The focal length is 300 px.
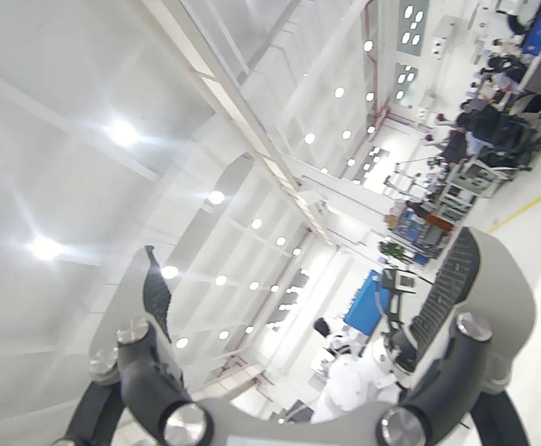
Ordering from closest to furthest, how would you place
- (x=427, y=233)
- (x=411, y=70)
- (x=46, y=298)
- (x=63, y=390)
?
1. (x=46, y=298)
2. (x=63, y=390)
3. (x=427, y=233)
4. (x=411, y=70)

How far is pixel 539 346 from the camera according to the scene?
0.481m

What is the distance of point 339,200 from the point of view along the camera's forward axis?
5.422 meters

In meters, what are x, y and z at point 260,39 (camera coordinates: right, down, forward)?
(-0.132, -2.625, 4.165)

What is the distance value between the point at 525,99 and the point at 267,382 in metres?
6.761

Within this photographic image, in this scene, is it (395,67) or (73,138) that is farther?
(395,67)

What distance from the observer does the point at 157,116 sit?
3.547 meters

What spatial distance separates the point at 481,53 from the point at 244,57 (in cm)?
290.8

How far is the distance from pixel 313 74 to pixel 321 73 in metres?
0.298

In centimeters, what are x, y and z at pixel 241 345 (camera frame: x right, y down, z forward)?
(-63.7, 281.1, 680.3)

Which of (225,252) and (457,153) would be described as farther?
(225,252)

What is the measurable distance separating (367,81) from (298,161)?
2.746 m

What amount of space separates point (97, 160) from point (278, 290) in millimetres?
4762

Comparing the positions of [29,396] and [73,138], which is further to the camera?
[29,396]

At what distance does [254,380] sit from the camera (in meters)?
6.602

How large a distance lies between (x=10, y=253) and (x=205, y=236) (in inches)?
89.28

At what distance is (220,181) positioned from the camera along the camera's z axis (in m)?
4.467

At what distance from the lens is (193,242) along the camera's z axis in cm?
437.3

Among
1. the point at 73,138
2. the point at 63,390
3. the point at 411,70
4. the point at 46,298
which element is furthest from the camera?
the point at 411,70

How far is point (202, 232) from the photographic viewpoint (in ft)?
14.487

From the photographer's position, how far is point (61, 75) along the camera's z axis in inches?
107.81

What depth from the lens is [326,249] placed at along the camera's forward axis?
22.738 ft

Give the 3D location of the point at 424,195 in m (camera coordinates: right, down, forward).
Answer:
(2.930, -0.550, 5.456)
